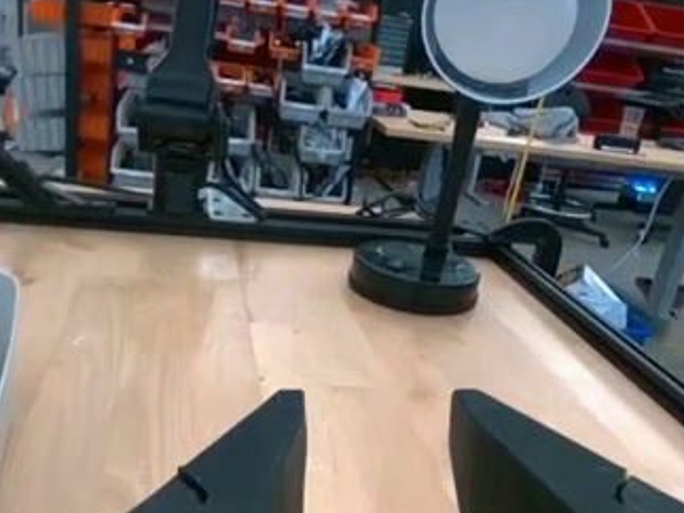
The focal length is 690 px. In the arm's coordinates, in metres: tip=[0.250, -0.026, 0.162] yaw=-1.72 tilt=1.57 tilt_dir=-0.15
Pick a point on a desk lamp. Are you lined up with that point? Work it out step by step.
Desk lamp: at (513, 20)
Spot straight below the gripper: below the picture
Offset right in the picture ≈ 0.119 m
Offset up in the picture ≈ 0.405 m
Picture right, in the arm's axes = (cos(yaw), sin(yaw)) = (cos(-1.72), sin(-1.72)) = (-0.149, -0.989)
Picture up, in the arm's axes = (-sin(yaw), cos(yaw)) = (0.989, -0.149)
Move = offset right × picture right + offset up × picture up = 0.119 × (-0.149, -0.989) + 0.405 × (0.989, -0.149) = (0.383, -0.178) m
Target = tip + move = (0.250, -0.026) + (0.383, -0.178) = (0.633, -0.204) m
Distance to move = √(0.383² + (-0.178)²) = 0.422 m
Lined up (within 0.02 m)? 0.422 ≥ 0.02, so no
